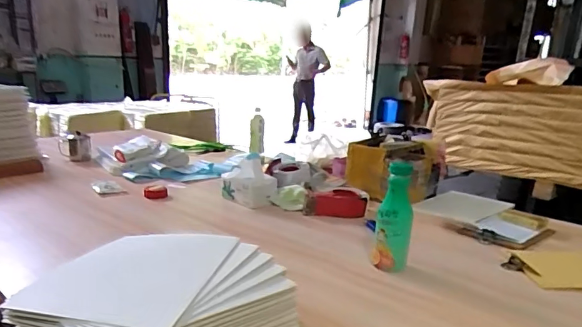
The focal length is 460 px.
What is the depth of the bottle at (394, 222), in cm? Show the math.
Edge pixels: (402, 160), (387, 271)
Real size: about 21.2 cm
Size in the image = sqrt((402 - 387)^2 + (271 - 160)^2) = 112 px
Depth = focal length * real size / size in the image = 460 * 21.2 / 112 = 87.1 cm
